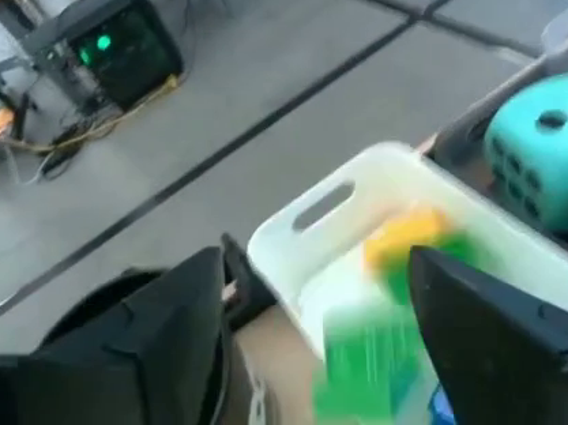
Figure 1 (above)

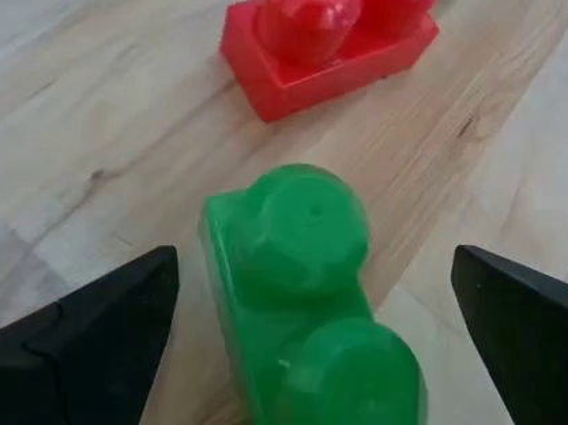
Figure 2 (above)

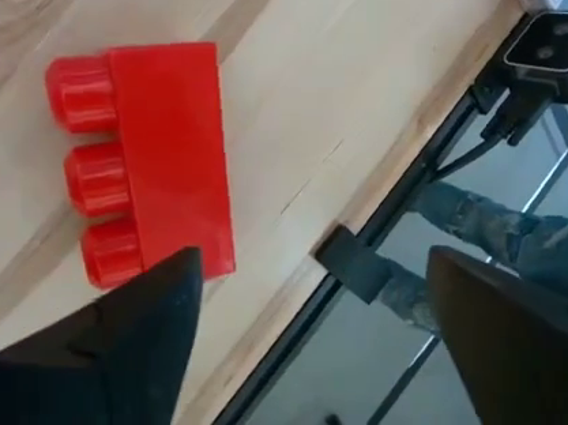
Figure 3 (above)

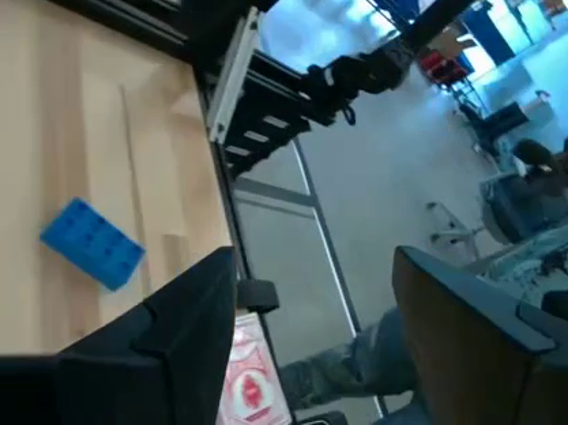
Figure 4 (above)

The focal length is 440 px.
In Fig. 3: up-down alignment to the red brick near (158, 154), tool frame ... Up 1 cm
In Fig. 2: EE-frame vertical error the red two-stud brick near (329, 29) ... Up 5 cm
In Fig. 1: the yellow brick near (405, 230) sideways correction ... Right 8 cm
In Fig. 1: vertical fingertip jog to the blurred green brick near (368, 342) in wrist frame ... Down 13 cm
